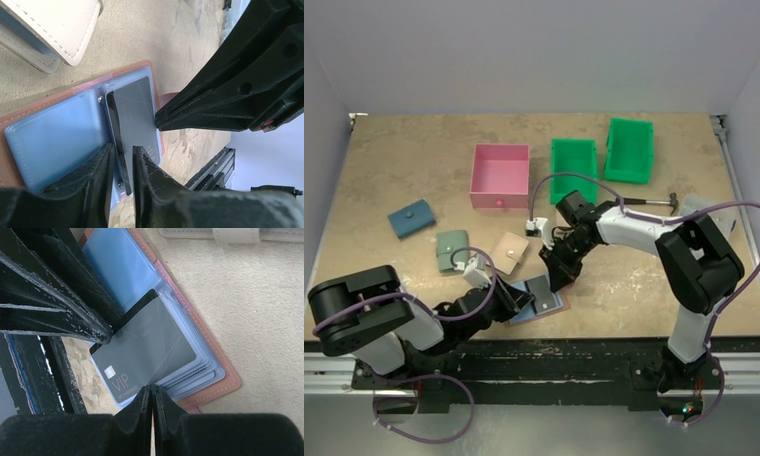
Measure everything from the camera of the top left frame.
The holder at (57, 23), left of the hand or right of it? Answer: left
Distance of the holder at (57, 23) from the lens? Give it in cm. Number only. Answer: 8.5
